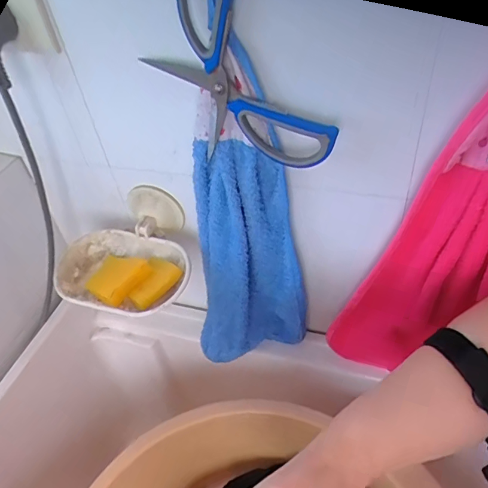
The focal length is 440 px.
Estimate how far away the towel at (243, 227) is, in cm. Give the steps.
Opposite edges: (205, 92), (219, 362)
Physical size ≈ 27.0 cm
Size in the image = √((219 − 205)² + (362 − 92)²) = 270 px
Distance = focal length × physical size ÷ size in the image = 440 × 27.0 ÷ 270 = 44.0 cm
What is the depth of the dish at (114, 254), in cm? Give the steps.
Opposite edges: (56, 269), (190, 268)
Physical size ≈ 13.9 cm
Size in the image = √((190 − 56)² + (269 − 268)²) = 134 px
Distance = focal length × physical size ÷ size in the image = 440 × 13.9 ÷ 134 = 45.6 cm
